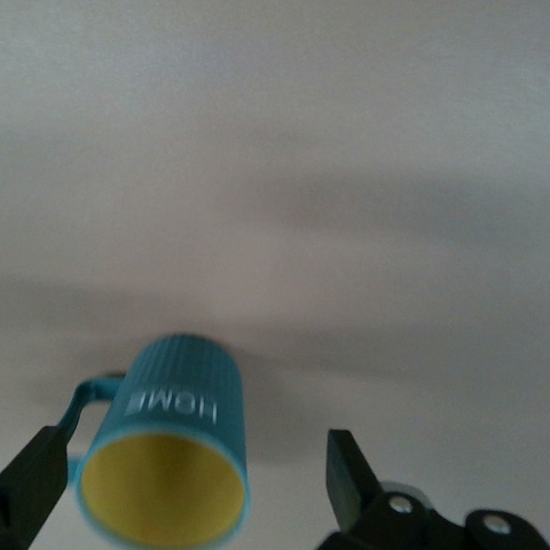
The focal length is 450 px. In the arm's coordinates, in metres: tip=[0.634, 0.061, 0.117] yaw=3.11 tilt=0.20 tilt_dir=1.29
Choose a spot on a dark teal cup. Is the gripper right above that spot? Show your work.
Dark teal cup: pixel (182, 432)
Where the gripper would land: (220, 312)
Error right in the picture ≈ -0.012 m
Error up in the picture ≈ -0.023 m
Picture right, in the arm's axes = (cos(yaw), sin(yaw)) = (cos(3.11), sin(3.11)) = (-1.000, 0.032)
Picture up, in the arm's axes = (-sin(yaw), cos(yaw)) = (-0.032, -1.000)
Move = error right × picture right + error up × picture up = -0.012 × (-1.000, 0.032) + (-0.023) × (-0.032, -1.000) = (0.013, 0.023) m
Target = tip + move = (0.634, 0.061) + (0.013, 0.023) = (0.647, 0.084) m
Distance to move = √(0.013² + 0.023²) = 0.026 m
Lined up (within 0.02 m)? 0.026 ≥ 0.02, so no
